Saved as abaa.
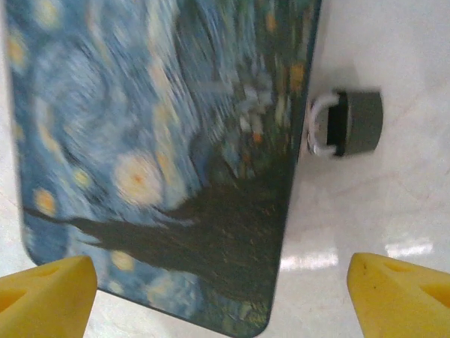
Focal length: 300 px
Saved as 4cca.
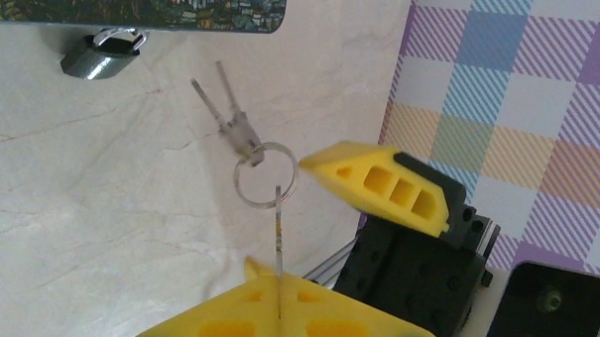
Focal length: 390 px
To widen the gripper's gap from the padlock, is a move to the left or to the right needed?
right
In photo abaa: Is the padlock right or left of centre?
right
